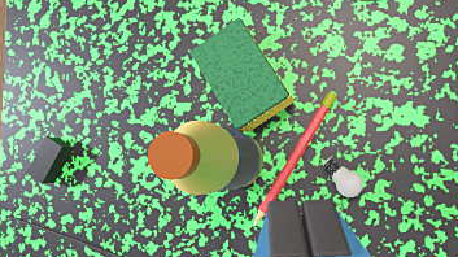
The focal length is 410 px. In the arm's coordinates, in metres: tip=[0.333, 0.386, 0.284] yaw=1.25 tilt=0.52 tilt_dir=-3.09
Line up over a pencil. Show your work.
Pencil: at (296, 153)
Going straight down, the gripper lands at: (333, 181)
Gap right in the image ≈ -0.033 m
Gap up in the image ≈ 0.028 m
Image right, in the arm's axes = (cos(yaw), sin(yaw)) = (cos(1.25), sin(1.25)) = (0.315, 0.949)
Image up, in the arm's axes = (-sin(yaw), cos(yaw)) = (-0.949, 0.315)
Move = gap right × image right + gap up × image up = -0.033 × (0.315, 0.949) + 0.028 × (-0.949, 0.315) = (-0.037, -0.022) m
New position = tip + move = (0.333, 0.386) + (-0.037, -0.022) = (0.296, 0.364) m
Length of the move = √((-0.037)² + (-0.022)²) = 0.043 m
Lined up before the move (within 0.02 m)? 0.043 ≥ 0.02, so no
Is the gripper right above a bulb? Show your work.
Bulb: at (344, 178)
Going straight down, the gripper lands at: (333, 181)
Gap right in the image ≈ 0.009 m
Gap up in the image ≈ 0.003 m
Image right, in the arm's axes = (cos(yaw), sin(yaw)) = (cos(1.25), sin(1.25)) = (0.315, 0.949)
Image up, in the arm's axes = (-sin(yaw), cos(yaw)) = (-0.949, 0.315)
Move = gap right × image right + gap up × image up = 0.009 × (0.315, 0.949) + 0.003 × (-0.949, 0.315) = (0.000, 0.009) m
New position = tip + move = (0.333, 0.386) + (0.000, 0.009) = (0.333, 0.395) m
Length of the move = √(0.000² + 0.009²) = 0.009 m
Lined up (within 0.02 m)? 0.009 < 0.02, so yes
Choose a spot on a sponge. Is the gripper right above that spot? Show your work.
Sponge: at (241, 77)
Going straight down, the gripper lands at: (333, 181)
Gap right in the image ≈ -0.076 m
Gap up in the image ≈ 0.098 m
Image right, in the arm's axes = (cos(yaw), sin(yaw)) = (cos(1.25), sin(1.25)) = (0.315, 0.949)
Image up, in the arm's axes = (-sin(yaw), cos(yaw)) = (-0.949, 0.315)
Move = gap right × image right + gap up × image up = -0.076 × (0.315, 0.949) + 0.098 × (-0.949, 0.315) = (-0.117, -0.041) m
New position = tip + move = (0.333, 0.386) + (-0.117, -0.041) = (0.216, 0.345) m
Length of the move = √((-0.117)² + (-0.041)²) = 0.124 m
Lined up (within 0.02 m)? 0.124 ≥ 0.02, so no
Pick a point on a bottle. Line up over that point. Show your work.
Bottle: at (205, 157)
Going straight down, the gripper lands at: (333, 181)
Gap right in the image ≈ -0.079 m
Gap up in the image ≈ 0.023 m
Image right, in the arm's axes = (cos(yaw), sin(yaw)) = (cos(1.25), sin(1.25)) = (0.315, 0.949)
Image up, in the arm's axes = (-sin(yaw), cos(yaw)) = (-0.949, 0.315)
Move = gap right × image right + gap up × image up = -0.079 × (0.315, 0.949) + 0.023 × (-0.949, 0.315) = (-0.047, -0.068) m
New position = tip + move = (0.333, 0.386) + (-0.047, -0.068) = (0.286, 0.318) m
Length of the move = √((-0.047)² + (-0.068)²) = 0.083 m
Lined up before the move (within 0.02 m)? 0.083 ≥ 0.02, so no
